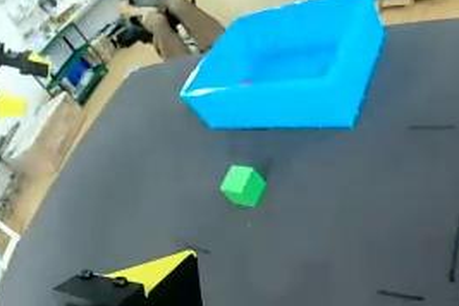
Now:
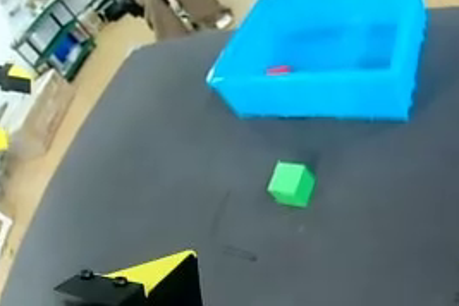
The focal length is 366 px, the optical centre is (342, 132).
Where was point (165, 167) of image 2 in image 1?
[146, 174]
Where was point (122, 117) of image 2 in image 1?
[116, 131]
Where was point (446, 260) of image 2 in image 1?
[374, 257]
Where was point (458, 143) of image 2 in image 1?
[398, 147]
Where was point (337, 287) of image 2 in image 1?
[273, 280]
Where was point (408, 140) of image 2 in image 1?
[352, 145]
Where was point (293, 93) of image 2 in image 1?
[250, 104]
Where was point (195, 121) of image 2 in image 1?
[175, 133]
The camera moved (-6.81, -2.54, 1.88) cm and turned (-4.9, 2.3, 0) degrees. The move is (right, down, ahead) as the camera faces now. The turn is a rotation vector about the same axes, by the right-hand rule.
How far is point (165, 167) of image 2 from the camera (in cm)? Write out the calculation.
Same point in image 1: (146, 174)
Lens distortion: too large to triangulate
Depth by eye ≈ 44.7 cm
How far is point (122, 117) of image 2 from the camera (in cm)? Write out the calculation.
Same point in image 1: (116, 131)
Lens distortion: too large to triangulate
Depth by eye ≈ 56.5 cm
